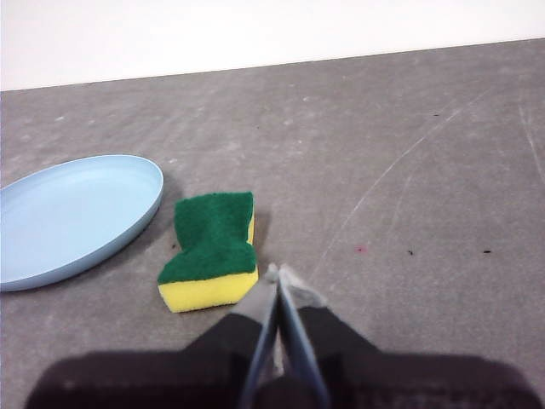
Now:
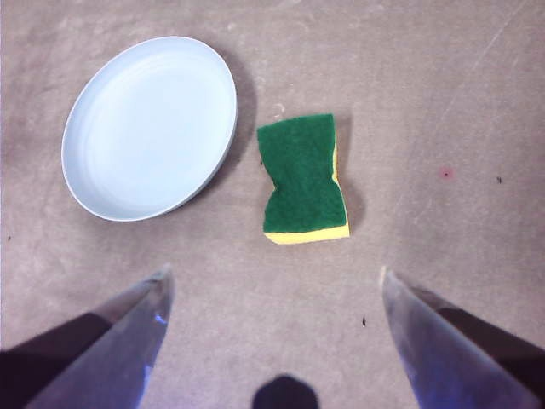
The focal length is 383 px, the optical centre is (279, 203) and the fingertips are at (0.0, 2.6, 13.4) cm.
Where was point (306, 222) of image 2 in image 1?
[210, 268]
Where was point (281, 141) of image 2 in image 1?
[198, 207]
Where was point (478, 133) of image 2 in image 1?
[385, 221]
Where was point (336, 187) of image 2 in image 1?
[249, 245]
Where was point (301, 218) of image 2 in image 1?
[206, 264]
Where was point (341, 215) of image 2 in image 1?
[250, 260]
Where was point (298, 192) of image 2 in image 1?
[207, 245]
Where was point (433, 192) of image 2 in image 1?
[348, 263]
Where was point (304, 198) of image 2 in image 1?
[212, 248]
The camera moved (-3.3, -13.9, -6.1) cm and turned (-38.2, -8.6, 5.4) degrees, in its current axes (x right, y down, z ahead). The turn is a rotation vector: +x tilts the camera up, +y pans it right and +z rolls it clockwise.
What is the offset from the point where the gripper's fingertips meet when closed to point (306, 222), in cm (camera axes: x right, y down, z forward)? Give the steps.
Same point in image 1: (210, 268)
Lens distortion: small
Without the rotation = (210, 268) rotated by (38.2, 8.6, -5.4) degrees = (260, 0)
Parallax in y = 0 - 222 = -222 px
Pixels from centre = 0 - 203 = -203 px
Depth = (focal length * move down - pixels from centre * move ahead) / parallax = (383 * (-13.9) - (-203) * (-6.1)) / (-222) = (-5323.7 - 1238.3) / (-222) = -6562 / (-222) = 29.6 cm
Right of the camera = (x - centre x) * depth / focal length = (306 - 279) * 29.6 / 383 = 2.1 cm
Down from the camera = (y - centre y) * depth / focal length = (222 - 203) * 29.6 / 383 = 1.5 cm
Offset = (right, down, depth) - fingertips = (2.1, 1.5, 29.6) - (0.0, 2.6, 13.4) = (2.1, -1.1, 16.2) cm
Between the fingers? no
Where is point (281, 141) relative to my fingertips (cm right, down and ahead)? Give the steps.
Same point in image 1: (198, 207)
Lens distortion: small
Without the rotation = (198, 207) rotated by (38.2, 8.6, -5.4) degrees = (233, -81)
Parallax in y = -81 - 141 = -222 px
Pixels from centre = -81 - 203 = -284 px
Depth = (focal length * move down - pixels from centre * move ahead) / parallax = (383 * (-13.9) - (-284) * (-6.1)) / (-222) = (-5323.7 - 1732.4) / (-222) = -7056.1 / (-222) = 31.8 cm
Right of the camera = (x - centre x) * depth / focal length = (281 - 279) * 31.8 / 383 = 0.2 cm
Down from the camera = (y - centre y) * depth / focal length = (141 - 203) * 31.8 / 383 = -5.1 cm
Offset = (right, down, depth) - fingertips = (0.2, -5.1, 31.8) - (0.0, 2.6, 13.4) = (0.2, -7.7, 18.4) cm
Between the fingers? no
